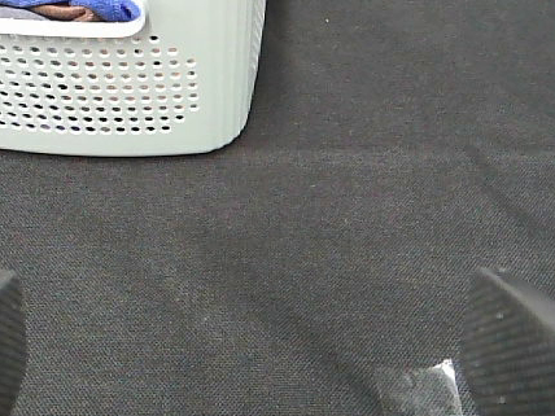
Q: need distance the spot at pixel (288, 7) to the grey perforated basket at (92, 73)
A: 0.254 m.
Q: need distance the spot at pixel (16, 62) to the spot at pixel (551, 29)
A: 0.455 m.
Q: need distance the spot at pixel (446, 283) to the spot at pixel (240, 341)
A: 0.136 m.
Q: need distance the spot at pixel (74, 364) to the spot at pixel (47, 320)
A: 0.035 m.
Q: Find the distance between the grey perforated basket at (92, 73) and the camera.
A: 0.386 m.
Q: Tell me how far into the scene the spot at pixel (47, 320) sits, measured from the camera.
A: 0.389 m.
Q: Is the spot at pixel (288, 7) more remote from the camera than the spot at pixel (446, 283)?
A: Yes.
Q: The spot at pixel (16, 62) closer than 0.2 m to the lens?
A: No.
